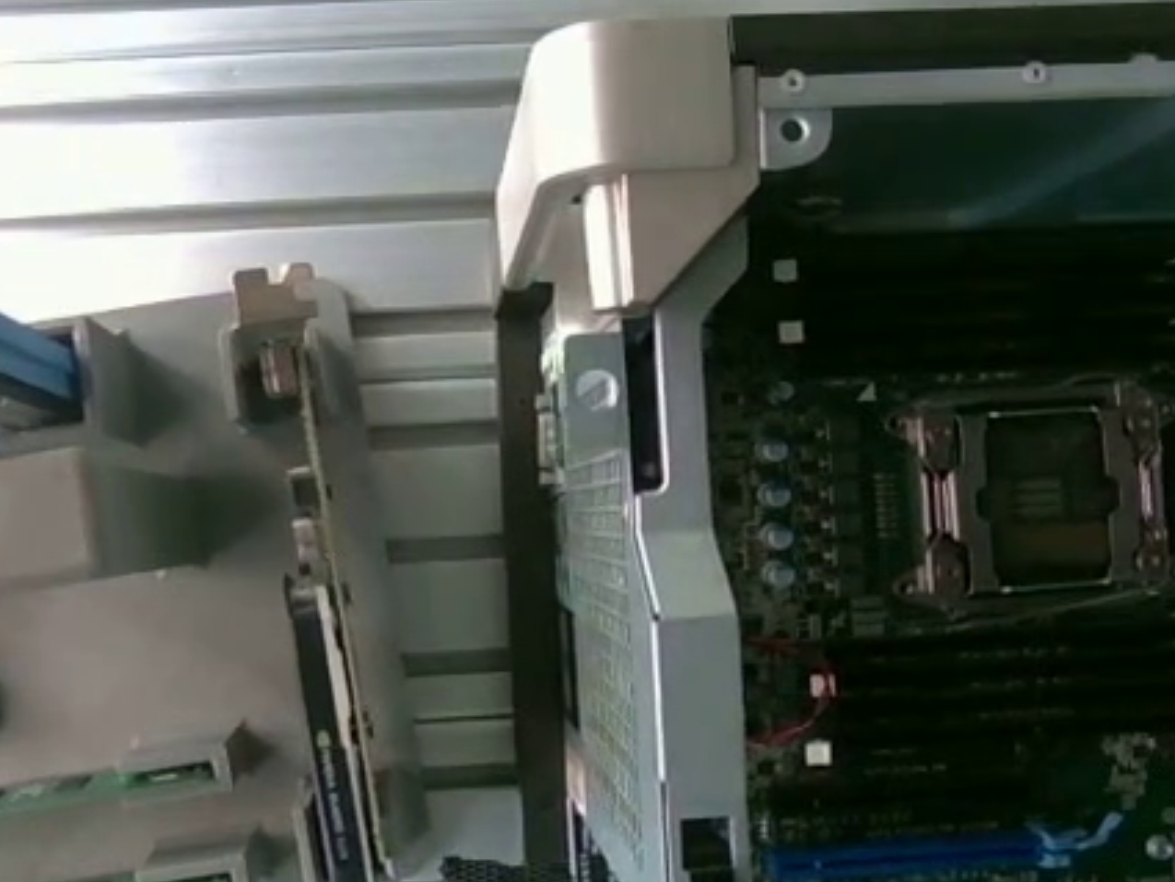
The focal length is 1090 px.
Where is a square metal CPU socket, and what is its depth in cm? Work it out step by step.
Location: (1038, 482)
Edge pixels: (920, 504), (1162, 483)
Apparent size = sqrt((1162 - 920)**2 + (504 - 483)**2) = 243 px
Actual size ~ 8.4 cm
Depth = focal length * actual size / apparent size = 1090 * 8.4 / 243 = 37.7 cm
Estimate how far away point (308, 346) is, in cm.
32.9
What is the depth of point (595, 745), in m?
0.30
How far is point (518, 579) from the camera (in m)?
0.37
